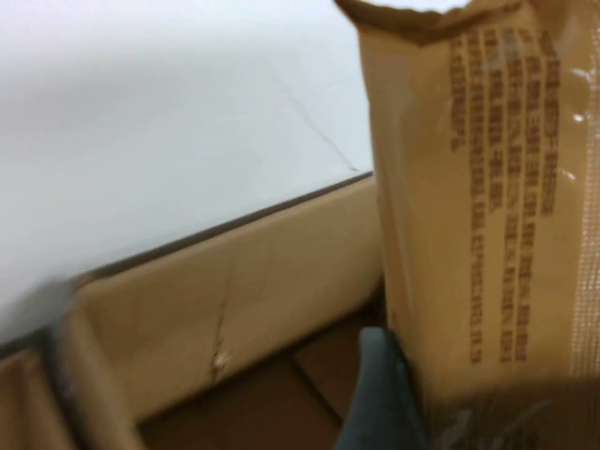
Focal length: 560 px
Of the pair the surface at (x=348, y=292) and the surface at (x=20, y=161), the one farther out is the surface at (x=348, y=292).
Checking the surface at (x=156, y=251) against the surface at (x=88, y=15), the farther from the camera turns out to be the surface at (x=156, y=251).
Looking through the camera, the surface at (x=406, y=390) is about 87 mm away.
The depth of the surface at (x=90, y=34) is 180 mm.
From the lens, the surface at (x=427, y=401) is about 82 mm away.
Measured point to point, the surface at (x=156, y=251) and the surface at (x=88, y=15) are 129 mm apart.
